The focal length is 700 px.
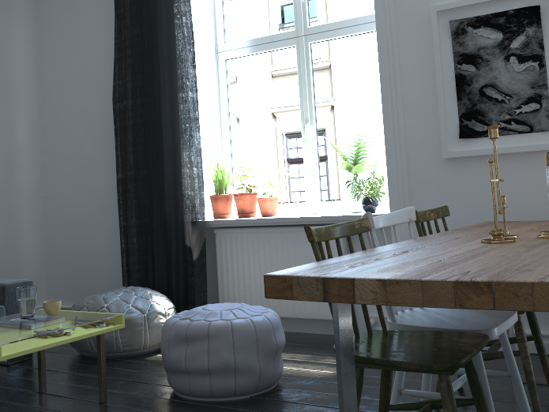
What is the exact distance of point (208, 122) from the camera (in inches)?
209

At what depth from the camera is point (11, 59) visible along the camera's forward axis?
560cm

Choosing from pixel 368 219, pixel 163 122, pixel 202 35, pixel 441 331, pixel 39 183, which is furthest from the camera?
pixel 39 183

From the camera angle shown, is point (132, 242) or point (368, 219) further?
point (132, 242)

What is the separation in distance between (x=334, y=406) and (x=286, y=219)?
1670 mm

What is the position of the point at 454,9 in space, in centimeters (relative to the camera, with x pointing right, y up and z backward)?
(104, 113, -397)

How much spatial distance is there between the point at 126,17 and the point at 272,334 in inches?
113

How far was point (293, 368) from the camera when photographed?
150 inches

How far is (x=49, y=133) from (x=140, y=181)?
1.23 meters

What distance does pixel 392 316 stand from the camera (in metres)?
2.59

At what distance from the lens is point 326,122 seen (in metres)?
4.97

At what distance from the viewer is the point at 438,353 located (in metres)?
2.08

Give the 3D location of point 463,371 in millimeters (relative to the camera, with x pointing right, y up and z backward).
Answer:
(725, -632, -2792)

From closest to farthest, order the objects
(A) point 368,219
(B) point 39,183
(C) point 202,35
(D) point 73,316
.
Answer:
(A) point 368,219, (C) point 202,35, (B) point 39,183, (D) point 73,316

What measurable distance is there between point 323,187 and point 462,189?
4.05ft

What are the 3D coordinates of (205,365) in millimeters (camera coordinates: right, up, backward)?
(-314, -717, -3233)

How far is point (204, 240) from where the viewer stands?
4853mm

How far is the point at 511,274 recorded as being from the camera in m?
1.64

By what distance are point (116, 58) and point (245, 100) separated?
3.40 feet

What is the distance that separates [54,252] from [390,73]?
10.7 ft

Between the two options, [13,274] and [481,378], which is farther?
[13,274]

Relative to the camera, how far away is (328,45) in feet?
16.2

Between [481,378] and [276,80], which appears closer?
[481,378]
